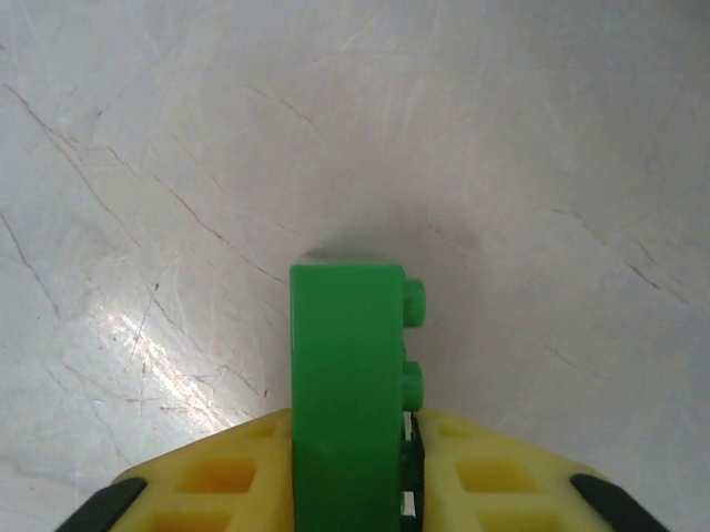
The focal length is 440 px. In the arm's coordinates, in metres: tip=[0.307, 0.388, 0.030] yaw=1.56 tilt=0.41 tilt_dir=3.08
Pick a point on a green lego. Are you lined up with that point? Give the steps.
Green lego: at (346, 355)
Going straight down, the gripper lands at: (356, 431)
Error right in the picture ≈ -0.002 m
Error up in the picture ≈ 0.022 m
Picture right, in the arm's axes = (cos(yaw), sin(yaw)) = (cos(1.56), sin(1.56)) = (0.011, 1.000)
Picture up, in the arm's axes = (-sin(yaw), cos(yaw)) = (-1.000, 0.011)
Move = error right × picture right + error up × picture up = -0.002 × (0.011, 1.000) + 0.022 × (-1.000, 0.011) = (-0.022, -0.002) m
Goal = tip + move = (0.307, 0.388) + (-0.022, -0.002) = (0.285, 0.386) m
Length of the move = √((-0.022)² + (-0.002)²) = 0.022 m
Lined up (within 0.02 m)? 0.022 ≥ 0.02, so no
